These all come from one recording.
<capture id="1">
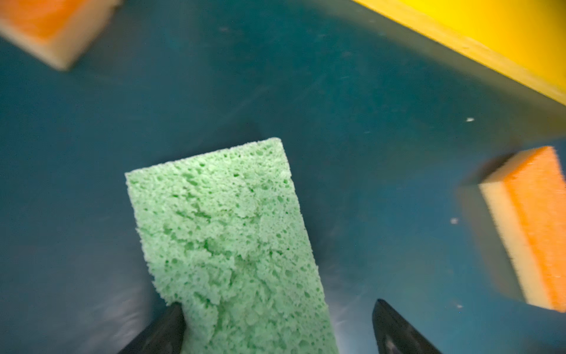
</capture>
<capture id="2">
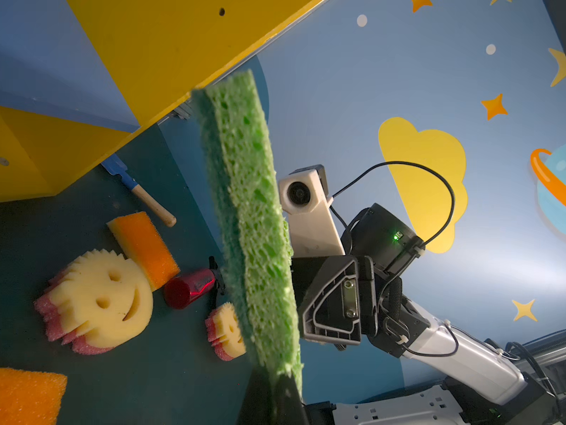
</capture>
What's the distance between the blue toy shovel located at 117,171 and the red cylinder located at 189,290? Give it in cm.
22.3 cm.
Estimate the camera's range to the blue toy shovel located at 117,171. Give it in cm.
38.9 cm.
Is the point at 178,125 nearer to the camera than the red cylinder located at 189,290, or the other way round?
The red cylinder located at 189,290.
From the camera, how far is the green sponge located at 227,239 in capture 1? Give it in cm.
9.0 cm.
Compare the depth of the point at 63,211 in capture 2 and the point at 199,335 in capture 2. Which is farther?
The point at 199,335 in capture 2.
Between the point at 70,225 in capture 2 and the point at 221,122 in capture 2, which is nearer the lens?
The point at 221,122 in capture 2.
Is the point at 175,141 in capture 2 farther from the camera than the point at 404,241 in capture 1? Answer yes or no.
Yes.
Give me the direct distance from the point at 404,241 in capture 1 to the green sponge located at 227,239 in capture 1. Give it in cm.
13.0 cm.
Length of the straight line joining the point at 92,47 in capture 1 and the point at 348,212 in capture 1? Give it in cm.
16.4 cm.
